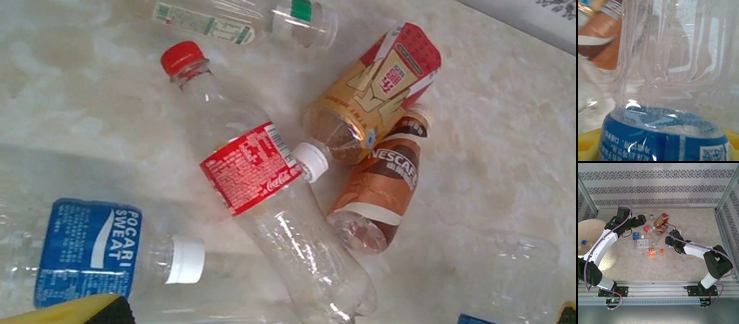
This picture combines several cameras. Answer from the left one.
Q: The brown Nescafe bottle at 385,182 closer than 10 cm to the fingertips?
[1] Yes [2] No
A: 2
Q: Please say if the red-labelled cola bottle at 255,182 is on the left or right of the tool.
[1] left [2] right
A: 1
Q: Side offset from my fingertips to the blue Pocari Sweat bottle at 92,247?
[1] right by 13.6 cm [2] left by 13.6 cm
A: 2
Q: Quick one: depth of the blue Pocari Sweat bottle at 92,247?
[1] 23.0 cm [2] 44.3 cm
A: 1
